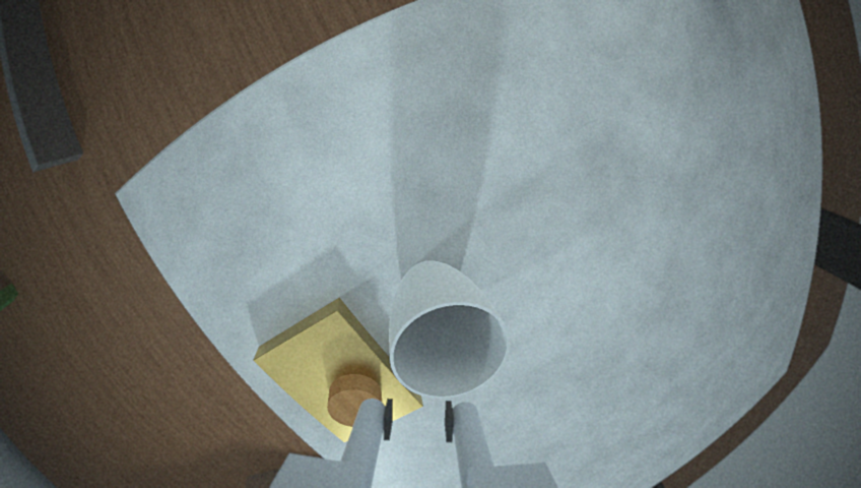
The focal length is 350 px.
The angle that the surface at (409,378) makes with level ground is 89°.
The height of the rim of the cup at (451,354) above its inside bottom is 7.8 cm.
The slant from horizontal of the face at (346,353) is 0°.
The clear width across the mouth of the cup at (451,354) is 6.1 cm.
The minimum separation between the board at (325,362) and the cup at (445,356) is 3.3 cm.
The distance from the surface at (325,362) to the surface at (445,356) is 9.1 cm.
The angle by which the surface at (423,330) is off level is 77°.
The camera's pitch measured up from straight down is 22°.
